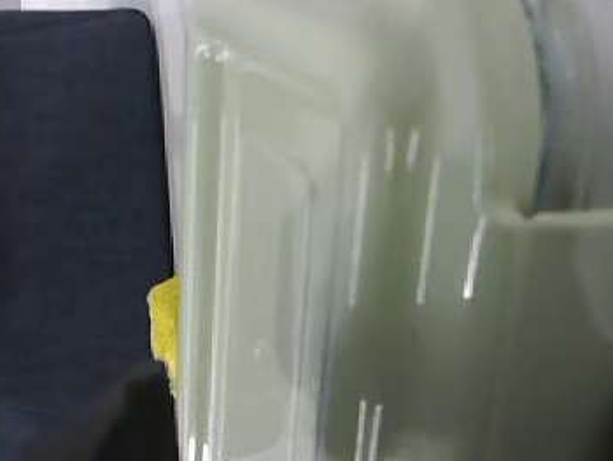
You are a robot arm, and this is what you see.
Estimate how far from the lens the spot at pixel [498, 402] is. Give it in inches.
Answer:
3.5 in
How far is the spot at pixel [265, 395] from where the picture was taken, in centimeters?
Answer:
13.8 cm
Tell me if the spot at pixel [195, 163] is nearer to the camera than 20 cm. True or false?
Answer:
true
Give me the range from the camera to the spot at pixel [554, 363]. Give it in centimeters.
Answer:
9.0 cm
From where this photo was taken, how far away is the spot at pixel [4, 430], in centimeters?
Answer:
37.5 cm
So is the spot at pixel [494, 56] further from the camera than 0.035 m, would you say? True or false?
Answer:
true
